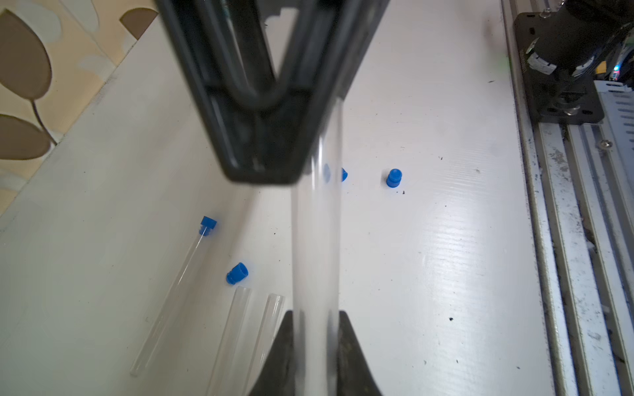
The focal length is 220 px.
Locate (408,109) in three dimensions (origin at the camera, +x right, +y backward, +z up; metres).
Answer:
(0.130, -0.313, 0.117)

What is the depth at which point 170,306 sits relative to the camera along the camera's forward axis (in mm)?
246

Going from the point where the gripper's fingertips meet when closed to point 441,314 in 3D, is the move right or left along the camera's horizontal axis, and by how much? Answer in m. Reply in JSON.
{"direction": "right", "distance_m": 0.120}

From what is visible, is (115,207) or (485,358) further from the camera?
(115,207)

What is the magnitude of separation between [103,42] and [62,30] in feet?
0.203

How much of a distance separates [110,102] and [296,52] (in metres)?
0.531

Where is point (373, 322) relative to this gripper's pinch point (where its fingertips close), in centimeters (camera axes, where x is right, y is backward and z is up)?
(5.6, -12.0, -6.3)

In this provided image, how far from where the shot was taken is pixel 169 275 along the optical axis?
0.858 feet

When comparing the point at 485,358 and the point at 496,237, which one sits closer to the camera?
the point at 485,358

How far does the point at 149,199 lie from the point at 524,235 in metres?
0.458

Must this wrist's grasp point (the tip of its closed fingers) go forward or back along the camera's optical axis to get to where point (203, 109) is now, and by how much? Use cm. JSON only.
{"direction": "back", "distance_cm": 3.9}

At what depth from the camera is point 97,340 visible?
243 millimetres

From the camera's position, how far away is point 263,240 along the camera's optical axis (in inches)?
10.36

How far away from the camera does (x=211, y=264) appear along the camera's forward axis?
259 millimetres

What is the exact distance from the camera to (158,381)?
0.219m

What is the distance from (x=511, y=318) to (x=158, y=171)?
45.3 centimetres

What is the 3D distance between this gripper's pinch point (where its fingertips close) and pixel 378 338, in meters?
0.149

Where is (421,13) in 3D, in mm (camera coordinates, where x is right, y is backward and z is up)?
(187, -391, 307)

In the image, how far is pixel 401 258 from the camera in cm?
23.6

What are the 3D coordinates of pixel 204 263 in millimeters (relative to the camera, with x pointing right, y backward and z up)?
(-132, -261, -72)

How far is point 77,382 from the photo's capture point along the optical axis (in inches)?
8.98

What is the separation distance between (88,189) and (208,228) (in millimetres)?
222

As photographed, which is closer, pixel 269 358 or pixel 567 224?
pixel 269 358

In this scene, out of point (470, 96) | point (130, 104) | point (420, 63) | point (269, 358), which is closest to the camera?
point (269, 358)

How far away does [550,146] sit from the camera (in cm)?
26.2

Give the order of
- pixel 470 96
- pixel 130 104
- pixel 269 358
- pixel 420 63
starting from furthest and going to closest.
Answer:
pixel 130 104
pixel 420 63
pixel 470 96
pixel 269 358

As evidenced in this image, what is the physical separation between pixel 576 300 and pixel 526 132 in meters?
0.181
